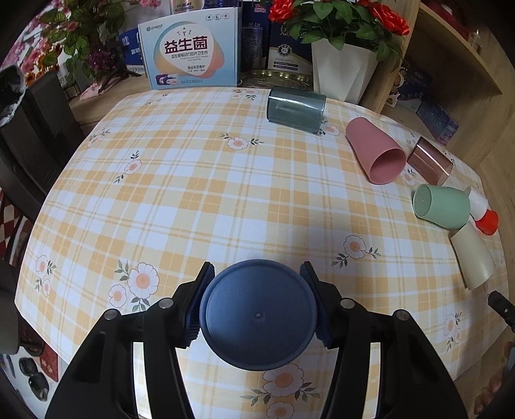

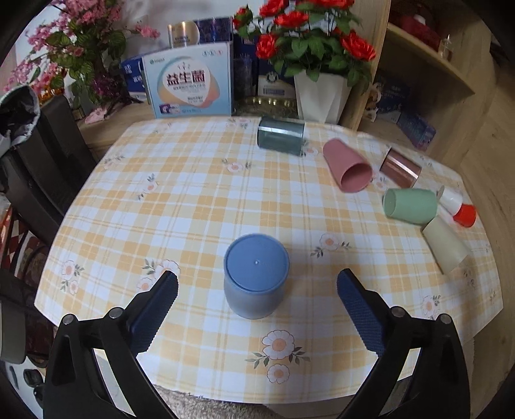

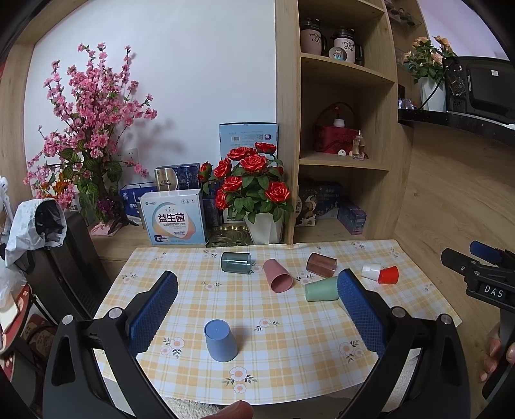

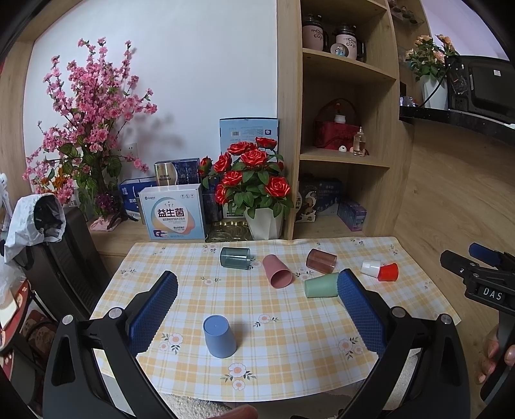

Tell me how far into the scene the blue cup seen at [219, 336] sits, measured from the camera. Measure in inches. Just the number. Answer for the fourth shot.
12.4
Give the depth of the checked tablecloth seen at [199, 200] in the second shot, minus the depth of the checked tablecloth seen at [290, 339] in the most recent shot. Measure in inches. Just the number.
-3.5
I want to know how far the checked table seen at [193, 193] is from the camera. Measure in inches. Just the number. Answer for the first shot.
8.9
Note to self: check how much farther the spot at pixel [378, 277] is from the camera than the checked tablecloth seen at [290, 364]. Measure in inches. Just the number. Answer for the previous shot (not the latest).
7.7
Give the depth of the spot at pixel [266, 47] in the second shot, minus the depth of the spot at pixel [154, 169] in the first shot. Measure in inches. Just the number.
2.7
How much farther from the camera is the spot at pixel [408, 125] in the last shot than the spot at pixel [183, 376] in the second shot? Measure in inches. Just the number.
15.6
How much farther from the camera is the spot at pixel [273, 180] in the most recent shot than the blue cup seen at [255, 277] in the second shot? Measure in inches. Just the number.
18.0
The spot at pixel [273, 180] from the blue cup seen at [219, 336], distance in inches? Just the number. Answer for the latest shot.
17.7
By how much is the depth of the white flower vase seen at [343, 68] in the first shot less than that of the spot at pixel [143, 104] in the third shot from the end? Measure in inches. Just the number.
13.4
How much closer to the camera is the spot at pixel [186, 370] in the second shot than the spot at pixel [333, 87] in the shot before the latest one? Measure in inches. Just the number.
24.1
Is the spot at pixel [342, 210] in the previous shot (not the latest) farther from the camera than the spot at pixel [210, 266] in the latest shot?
Yes.
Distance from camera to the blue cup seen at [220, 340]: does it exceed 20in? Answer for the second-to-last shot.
No.
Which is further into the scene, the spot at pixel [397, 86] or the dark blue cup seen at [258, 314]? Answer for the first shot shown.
spot at pixel [397, 86]
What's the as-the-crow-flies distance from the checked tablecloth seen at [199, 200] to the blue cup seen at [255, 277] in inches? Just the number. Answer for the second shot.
7.9
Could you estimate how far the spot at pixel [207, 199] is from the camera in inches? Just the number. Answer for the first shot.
8.8
